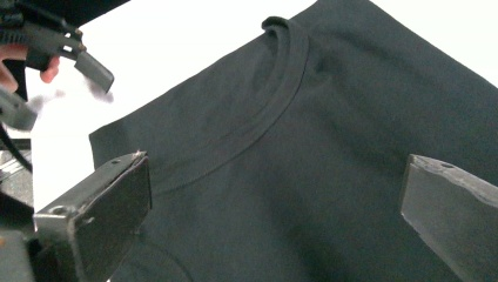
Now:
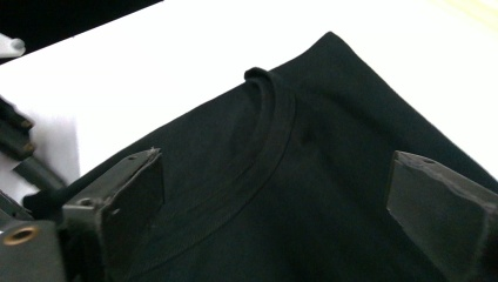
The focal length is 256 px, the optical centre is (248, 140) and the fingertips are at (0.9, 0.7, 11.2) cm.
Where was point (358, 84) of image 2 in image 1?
[366, 20]
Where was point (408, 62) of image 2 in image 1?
out of view
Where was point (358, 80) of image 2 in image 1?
[366, 17]
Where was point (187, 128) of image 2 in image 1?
[210, 78]
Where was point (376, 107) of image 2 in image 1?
[382, 37]
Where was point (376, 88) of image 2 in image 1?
[381, 21]
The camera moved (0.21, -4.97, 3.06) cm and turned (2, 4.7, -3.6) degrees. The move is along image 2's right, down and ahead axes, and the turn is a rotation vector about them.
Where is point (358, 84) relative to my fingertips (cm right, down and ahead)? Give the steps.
Match in image 1: (366, 20)
Lens distortion: small
With the camera's turn undone = (366, 20) rotated by (-2, -4.7, 3.6) degrees = (346, 41)
Shift in y = 41 - 84 = -43 px
Pixels from centre = 41 - 140 = -99 px
Depth = (focal length * move down - pixels from centre * move ahead) / shift = (256 * (-4.97) - (-99) * 3.06) / (-43) = (-1272.32 - (-302.94)) / (-43) = -969.38 / (-43) = 22.5 cm
Right of the camera = (x - centre x) * depth / focal length = (358 - 248) * 22.5 / 256 = 9.7 cm
Down from the camera = (y - centre y) * depth / focal length = (84 - 140) * 22.5 / 256 = -4.9 cm
Offset = (right, down, depth) - fingertips = (9.7, -4.9, 22.5) - (0.9, 0.7, 11.2) = (8.8, -5.6, 11.3) cm
Would closing now pinch that exact spot? no
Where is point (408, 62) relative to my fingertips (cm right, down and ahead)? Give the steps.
Match in image 1: out of view, so can't triangulate
Depth by eye ~ 24.1 cm
Right of the camera = (x - centre x) * depth / focal length = (408 - 248) * 24.1 / 256 = 15.1 cm
Down from the camera = (y - centre y) * depth / focal length = (62 - 140) * 24.1 / 256 = -7.3 cm
Offset = (right, down, depth) - fingertips = (15.1, -7.3, 24.1) - (0.9, 0.7, 11.2) = (14.2, -8.0, 12.9) cm
Would closing now pinch that exact spot? no
